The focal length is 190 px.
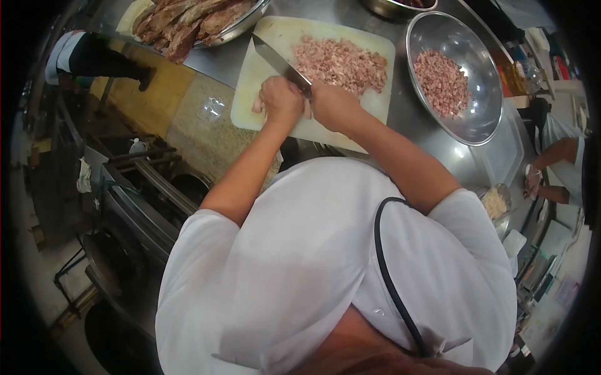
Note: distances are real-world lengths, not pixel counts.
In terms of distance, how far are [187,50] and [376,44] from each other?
0.480 m

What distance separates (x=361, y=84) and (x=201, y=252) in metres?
0.468

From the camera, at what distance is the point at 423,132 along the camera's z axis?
0.493 m

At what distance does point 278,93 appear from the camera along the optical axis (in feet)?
1.198

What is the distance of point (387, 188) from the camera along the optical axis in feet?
0.878

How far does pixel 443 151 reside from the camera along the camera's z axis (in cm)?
49.7

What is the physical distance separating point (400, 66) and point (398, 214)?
0.438 metres

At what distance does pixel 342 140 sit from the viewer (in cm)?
47.2

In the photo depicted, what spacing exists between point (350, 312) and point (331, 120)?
0.940 feet

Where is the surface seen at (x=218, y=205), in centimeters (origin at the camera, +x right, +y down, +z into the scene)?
(-14.3, 4.1, 30.0)

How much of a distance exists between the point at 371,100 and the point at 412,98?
0.144m

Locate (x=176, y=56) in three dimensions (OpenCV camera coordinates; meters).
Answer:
(-0.285, -0.282, 0.293)

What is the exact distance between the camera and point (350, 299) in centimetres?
12.9

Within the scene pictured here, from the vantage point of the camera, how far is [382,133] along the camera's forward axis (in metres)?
0.285

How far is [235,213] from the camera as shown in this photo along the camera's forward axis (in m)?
0.303

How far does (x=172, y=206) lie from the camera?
0.849m

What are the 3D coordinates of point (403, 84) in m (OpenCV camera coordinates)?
(0.277, -0.266, 0.430)
